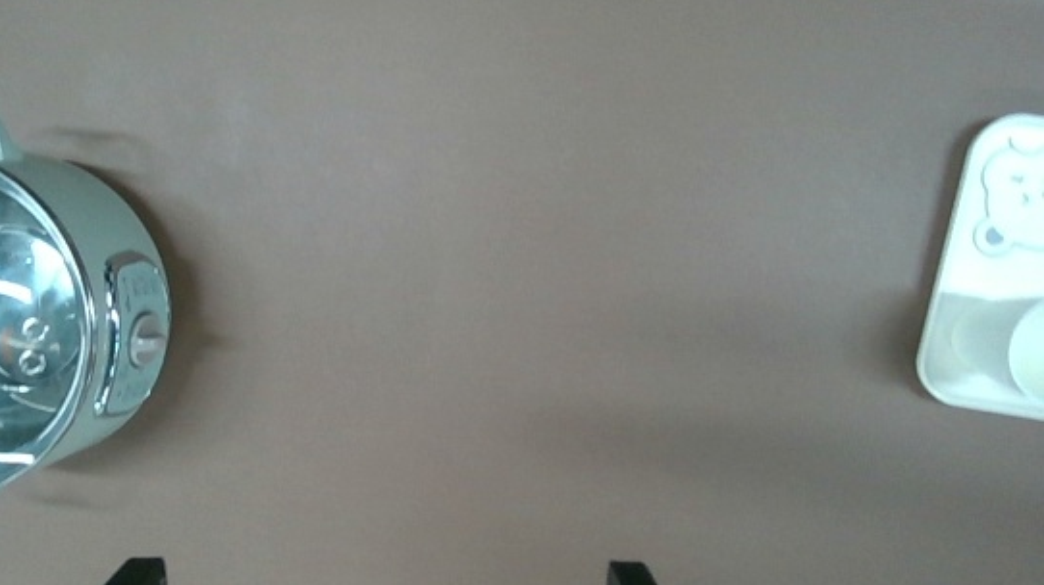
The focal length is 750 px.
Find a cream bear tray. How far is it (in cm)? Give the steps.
Location: (981, 349)
Edge pixels: (980, 135), (980, 408)
Size in the image = 408 - 135 = 273 px
Actual size ≈ 20.8 cm
Distance from the camera = focal length × actual size / size in the image = 750 × 20.8 / 273 = 57.1 cm
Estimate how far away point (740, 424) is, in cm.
59.8
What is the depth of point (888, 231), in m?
0.57
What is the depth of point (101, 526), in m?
0.65
